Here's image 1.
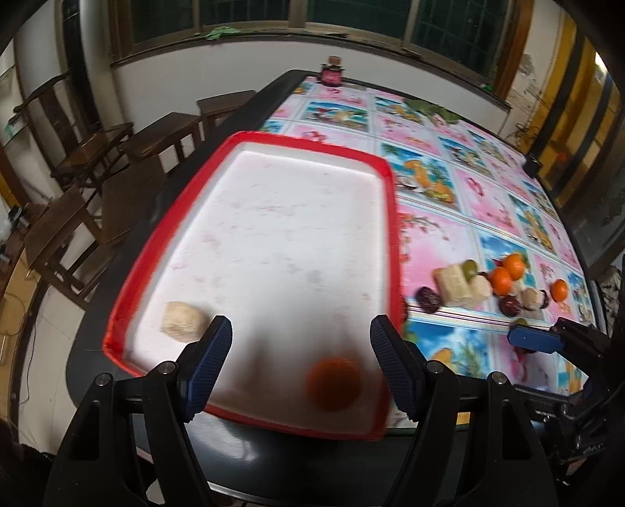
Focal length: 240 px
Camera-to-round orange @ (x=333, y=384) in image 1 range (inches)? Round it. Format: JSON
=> {"result_in": 5}
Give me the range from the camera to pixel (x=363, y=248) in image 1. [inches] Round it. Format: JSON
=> {"result_in": 9}
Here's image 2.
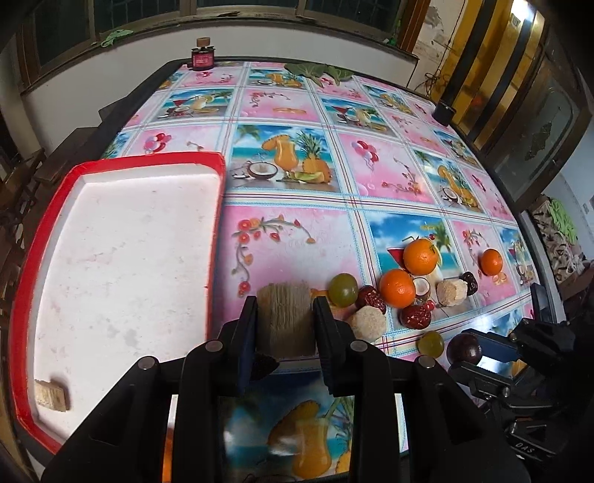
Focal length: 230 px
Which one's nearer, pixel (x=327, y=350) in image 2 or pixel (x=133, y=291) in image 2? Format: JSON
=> {"result": "pixel (x=327, y=350) in image 2"}
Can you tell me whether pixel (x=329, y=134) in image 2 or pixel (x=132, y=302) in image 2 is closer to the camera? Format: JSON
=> {"result": "pixel (x=132, y=302) in image 2"}
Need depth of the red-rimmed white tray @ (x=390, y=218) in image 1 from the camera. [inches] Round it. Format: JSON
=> {"result_in": 9}
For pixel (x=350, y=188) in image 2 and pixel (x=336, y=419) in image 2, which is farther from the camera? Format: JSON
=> {"result": "pixel (x=350, y=188) in image 2"}
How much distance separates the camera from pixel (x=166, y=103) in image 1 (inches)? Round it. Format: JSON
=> {"result_in": 50}
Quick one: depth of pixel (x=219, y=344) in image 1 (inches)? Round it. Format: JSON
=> {"result_in": 4}
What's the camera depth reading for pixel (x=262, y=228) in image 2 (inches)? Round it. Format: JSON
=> {"result_in": 8}
